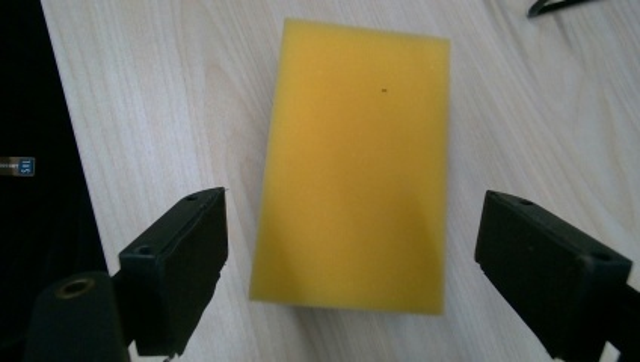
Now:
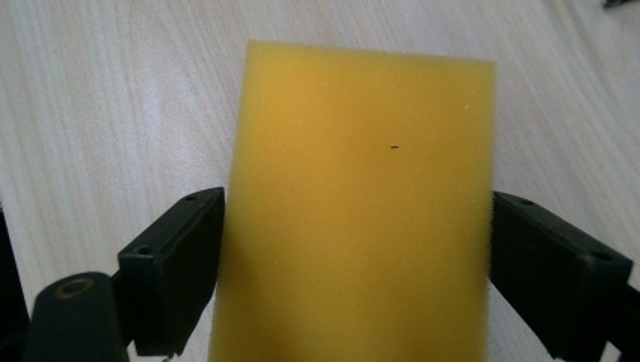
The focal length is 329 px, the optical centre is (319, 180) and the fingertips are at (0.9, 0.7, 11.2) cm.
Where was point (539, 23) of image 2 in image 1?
[484, 25]
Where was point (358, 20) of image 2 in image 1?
[355, 15]
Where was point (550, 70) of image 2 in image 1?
[492, 57]
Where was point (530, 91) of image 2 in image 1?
[478, 71]
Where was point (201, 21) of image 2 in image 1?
[237, 10]
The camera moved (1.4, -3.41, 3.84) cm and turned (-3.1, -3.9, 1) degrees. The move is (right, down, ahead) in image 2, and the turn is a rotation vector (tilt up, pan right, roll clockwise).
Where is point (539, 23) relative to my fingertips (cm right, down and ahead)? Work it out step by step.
Match in image 1: (484, 25)
Lens distortion: small
Without the rotation = (484, 25) rotated by (3.1, 3.9, -1) degrees = (515, -7)
Shift in y = -7 - 23 = -30 px
Pixels from centre = -7 - 180 = -187 px
Depth = (focal length × move down - pixels from centre × move ahead) / shift = (329 × (-3.41) - (-187) × 3.84) / (-30) = (-1121.89 - (-718.08)) / (-30) = -403.81 / (-30) = 13.5 cm
Right of the camera ≈ 9.2 cm
Down from the camera ≈ -6.5 cm
From the fingertips = (right, down, depth) - fingertips = (9.2, -6.5, 13.5) - (0.9, 0.7, 11.2) = (8.3, -7.2, 2.3) cm
If I closed now, would that point be between the fingertips? no
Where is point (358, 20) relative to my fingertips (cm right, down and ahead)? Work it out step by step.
Match in image 1: (355, 15)
Lens distortion: small
Without the rotation = (355, 15) rotated by (3.1, 3.9, -1) degrees = (376, -11)
Shift in y = -11 - 20 = -31 px
Pixels from centre = -11 - 180 = -191 px
Depth = (focal length × move down - pixels from centre × move ahead) / shift = (329 × (-3.41) - (-191) × 3.84) / (-31) = (-1121.89 - (-733.44)) / (-31) = -388.45 / (-31) = 12.5 cm
Right of the camera = (x - centre x) × depth / focal length = (358 - 319) × 12.5 / 329 = 1.5 cm
Down from the camera = (y - centre y) × depth / focal length = (20 - 180) × 12.5 / 329 = -6.1 cm
From the fingertips = (right, down, depth) - fingertips = (1.5, -6.1, 12.5) - (0.9, 0.7, 11.2) = (0.6, -6.8, 1.3) cm
If I closed now, would that point be between the fingertips? no
